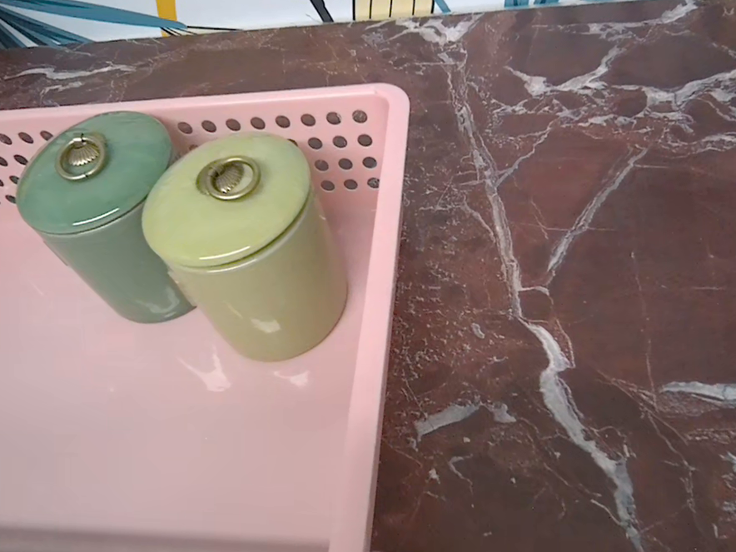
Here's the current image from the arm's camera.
Suppose you trimmed away the right half of the picture. Would most of the green tea canister near [91, 174] remain? -> yes
If the box drawn around the yellow-green tea canister near [236, 226] is expanded until it covers the green tea canister near [91, 174] too, which vertical edge of the box stays where it was, the right or left one? -> right
Where, right or left, would the yellow-green tea canister near [236, 226] be in a left-right mirrored copy of the picture? -> right
